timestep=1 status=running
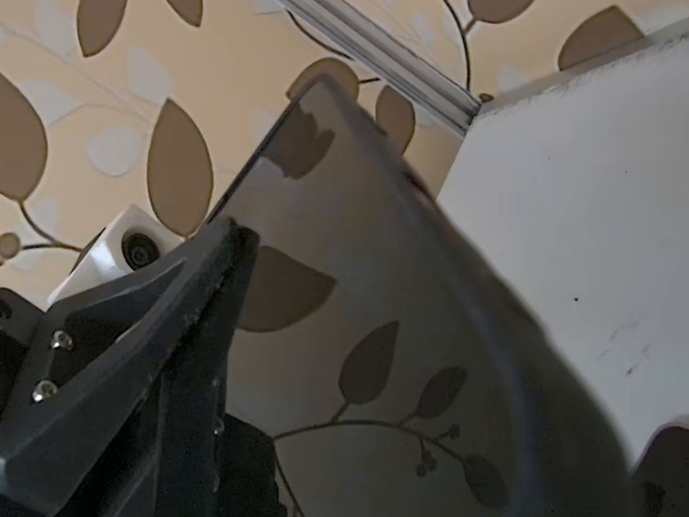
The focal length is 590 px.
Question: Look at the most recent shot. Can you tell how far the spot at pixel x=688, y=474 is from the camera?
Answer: Approx. 0.360 m.

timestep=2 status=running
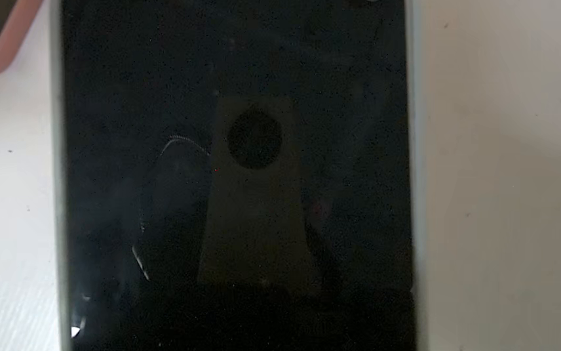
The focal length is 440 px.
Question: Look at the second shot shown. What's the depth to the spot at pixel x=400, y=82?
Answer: Approx. 0.090 m.

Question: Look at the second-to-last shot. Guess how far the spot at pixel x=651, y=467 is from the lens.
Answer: Approx. 0.375 m.

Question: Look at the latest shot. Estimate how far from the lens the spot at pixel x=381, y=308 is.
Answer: Approx. 0.092 m.

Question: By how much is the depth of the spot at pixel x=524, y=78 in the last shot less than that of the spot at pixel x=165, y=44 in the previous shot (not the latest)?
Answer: 0.526 m.

